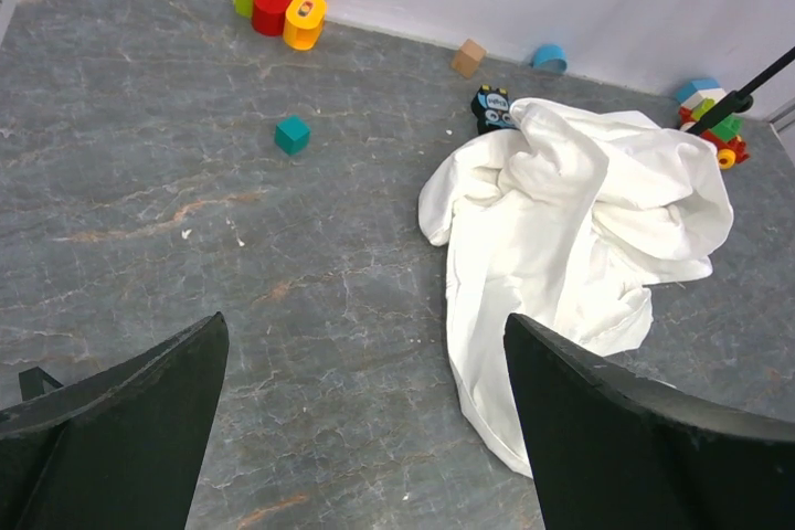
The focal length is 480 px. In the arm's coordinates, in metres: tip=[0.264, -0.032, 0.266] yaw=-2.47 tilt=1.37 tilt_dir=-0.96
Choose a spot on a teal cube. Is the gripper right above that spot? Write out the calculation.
Teal cube: pixel (290, 137)
Where the gripper would land: (276, 439)
Gap right in the picture ≈ -0.011 m (as if seen from straight overhead; perspective puts the point's pixel right of the landing spot)
Gap up in the picture ≈ 0.277 m
Picture right, in the arm's axes = (cos(yaw), sin(yaw)) = (cos(-2.47), sin(-2.47)) = (-0.783, -0.622)
Picture up, in the arm's axes = (-sin(yaw), cos(yaw)) = (0.622, -0.783)
Move = gap right × picture right + gap up × picture up = -0.011 × (-0.783, -0.622) + 0.277 × (0.622, -0.783) = (0.181, -0.210) m
Goal = tip + move = (0.264, -0.032) + (0.181, -0.210) = (0.445, -0.242) m
Distance to move = √(0.181² + (-0.210)²) = 0.277 m
Lined up (within 0.02 m)? 0.277 ≥ 0.02, so no
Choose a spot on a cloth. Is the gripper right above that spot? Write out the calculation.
Cloth: pixel (576, 209)
Where the gripper would land: (276, 439)
Gap right in the picture ≈ 0.260 m
Gap up in the picture ≈ 0.206 m
Picture right, in the arm's axes = (cos(yaw), sin(yaw)) = (cos(-2.47), sin(-2.47)) = (-0.783, -0.622)
Picture up, in the arm's axes = (-sin(yaw), cos(yaw)) = (0.622, -0.783)
Move = gap right × picture right + gap up × picture up = 0.260 × (-0.783, -0.622) + 0.206 × (0.622, -0.783) = (-0.075, -0.323) m
Goal = tip + move = (0.264, -0.032) + (-0.075, -0.323) = (0.189, -0.355) m
Distance to move = √((-0.075)² + (-0.323)²) = 0.332 m
Lined up (within 0.02 m)? 0.332 ≥ 0.02, so no
